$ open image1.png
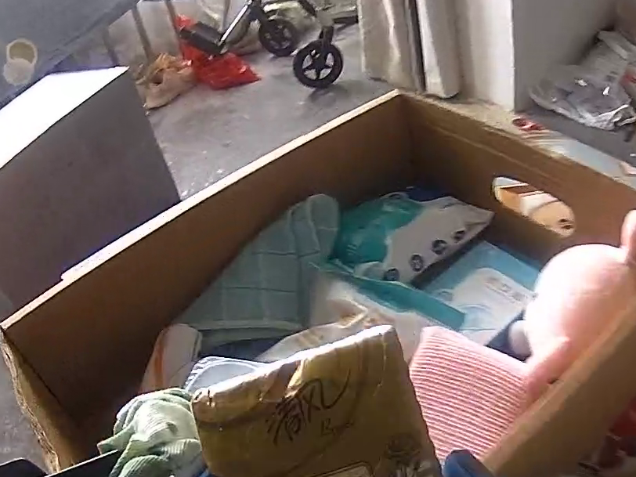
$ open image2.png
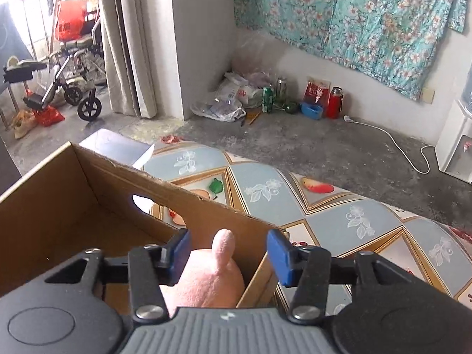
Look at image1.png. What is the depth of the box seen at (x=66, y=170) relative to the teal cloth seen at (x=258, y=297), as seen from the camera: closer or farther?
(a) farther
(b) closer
a
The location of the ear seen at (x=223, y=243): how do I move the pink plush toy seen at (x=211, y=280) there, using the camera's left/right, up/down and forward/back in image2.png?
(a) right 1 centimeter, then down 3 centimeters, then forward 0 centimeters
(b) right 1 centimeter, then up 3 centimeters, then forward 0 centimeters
b
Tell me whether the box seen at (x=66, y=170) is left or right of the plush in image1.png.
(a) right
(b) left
b
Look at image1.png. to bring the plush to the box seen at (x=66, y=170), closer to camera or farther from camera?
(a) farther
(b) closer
a
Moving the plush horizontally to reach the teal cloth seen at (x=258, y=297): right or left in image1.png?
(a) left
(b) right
a
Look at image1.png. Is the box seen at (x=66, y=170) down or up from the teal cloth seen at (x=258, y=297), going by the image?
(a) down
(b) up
b
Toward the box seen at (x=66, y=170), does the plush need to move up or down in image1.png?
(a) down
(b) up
b
